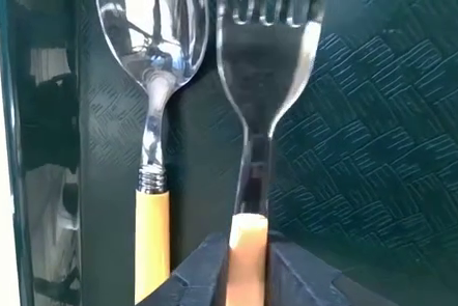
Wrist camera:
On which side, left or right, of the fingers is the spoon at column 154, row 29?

Left

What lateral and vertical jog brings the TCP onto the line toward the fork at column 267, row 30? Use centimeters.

Right: 0.3 centimetres and up: 6.3 centimetres

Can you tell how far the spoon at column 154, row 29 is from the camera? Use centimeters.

11.1 centimetres

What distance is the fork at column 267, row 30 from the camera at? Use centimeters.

9.0 centimetres

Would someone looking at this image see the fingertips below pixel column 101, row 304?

No

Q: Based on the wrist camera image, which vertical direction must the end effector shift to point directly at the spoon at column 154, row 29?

Up

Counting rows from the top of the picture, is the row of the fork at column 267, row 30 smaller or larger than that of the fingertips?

Smaller

